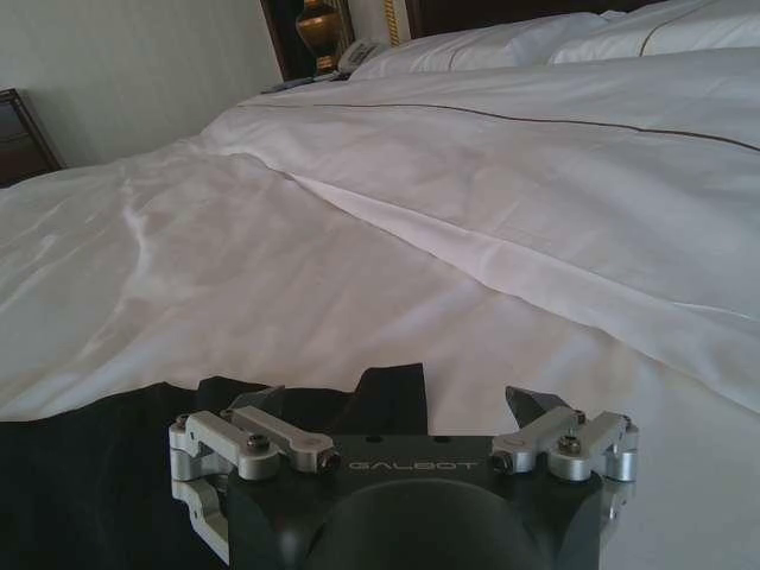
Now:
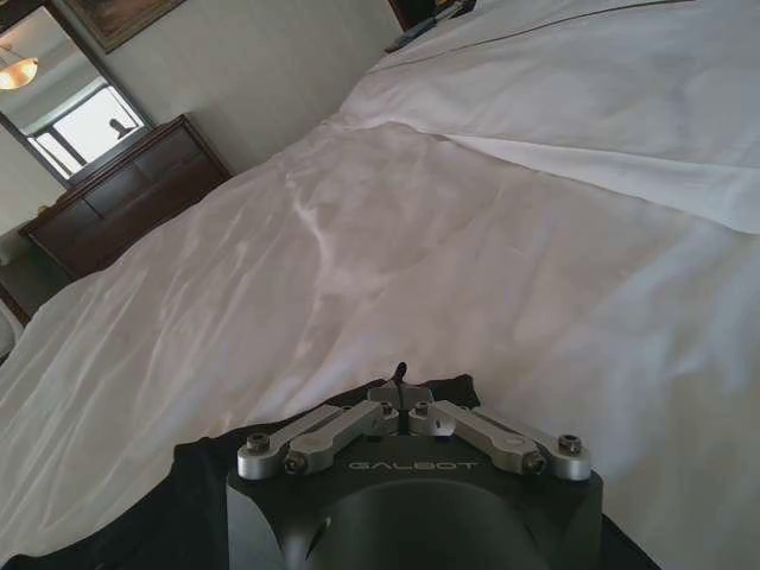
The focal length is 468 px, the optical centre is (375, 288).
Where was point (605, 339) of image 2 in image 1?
[374, 359]
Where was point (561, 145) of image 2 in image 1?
[380, 200]
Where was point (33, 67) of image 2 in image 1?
out of view
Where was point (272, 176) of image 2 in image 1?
[108, 178]
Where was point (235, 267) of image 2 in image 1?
[33, 259]
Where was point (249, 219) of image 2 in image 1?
[68, 214]
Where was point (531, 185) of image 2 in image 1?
[350, 230]
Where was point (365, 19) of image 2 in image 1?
[248, 59]
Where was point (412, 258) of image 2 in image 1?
[230, 275]
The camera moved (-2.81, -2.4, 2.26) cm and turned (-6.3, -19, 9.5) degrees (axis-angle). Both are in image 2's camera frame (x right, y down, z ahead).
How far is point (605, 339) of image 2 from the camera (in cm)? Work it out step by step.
Match in image 1: (374, 359)
Lens distortion: small
Corrected for the turn = (374, 359) rotated by (6.3, 19, -9.5) degrees = (542, 295)
Parallax in x = 542 - 605 = -63 px
Pixels from centre = 542 - 375 = 167 px
Depth = (focal length * move right - pixels from centre * move ahead) / parallax = (468 * (-2.81) - 167 * 2.26) / (-63) = (-1315.08 - 377.42) / (-63) = -1692.5 / (-63) = 26.9 cm
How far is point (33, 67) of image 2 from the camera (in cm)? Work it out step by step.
Match in image 1: out of view, so can't triangulate
Estimated depth ~ 270.6 cm
